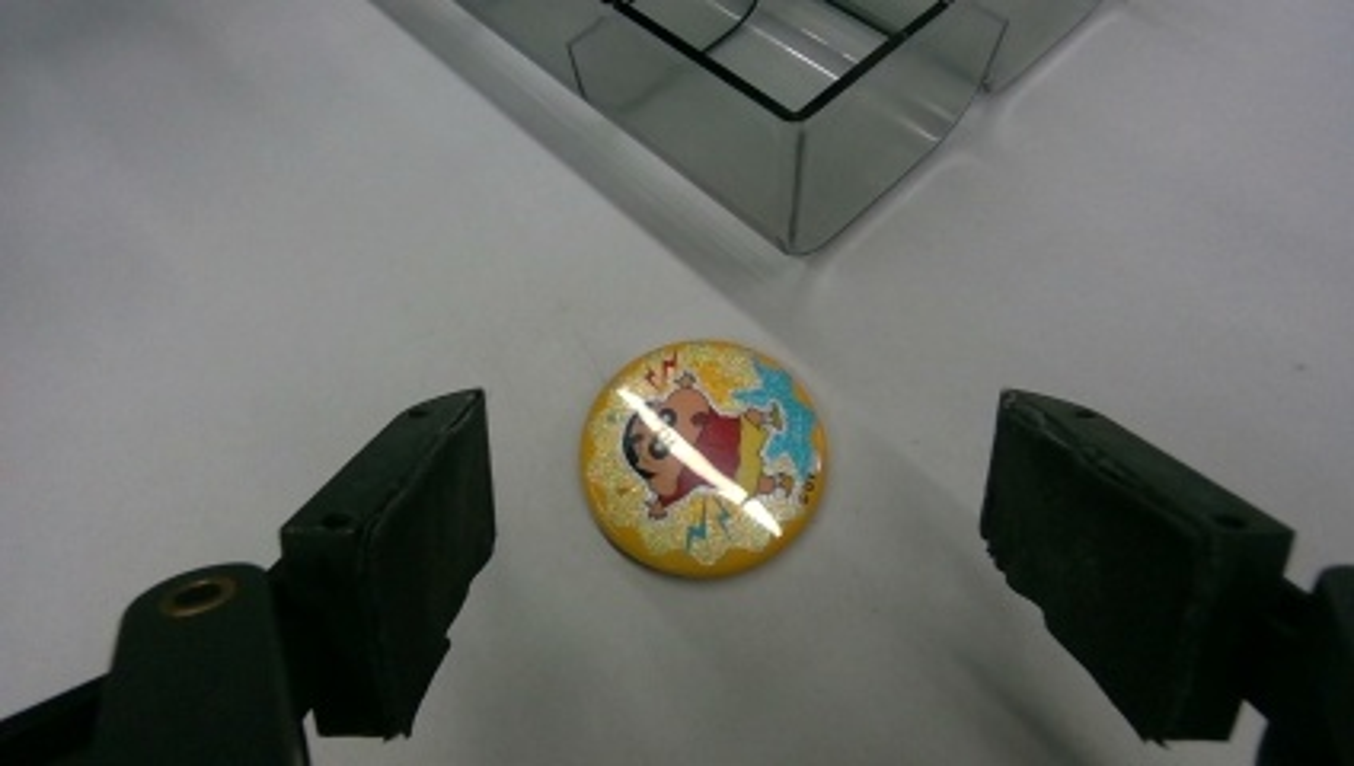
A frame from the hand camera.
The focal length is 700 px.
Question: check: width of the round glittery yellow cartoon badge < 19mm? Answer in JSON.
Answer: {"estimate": false}

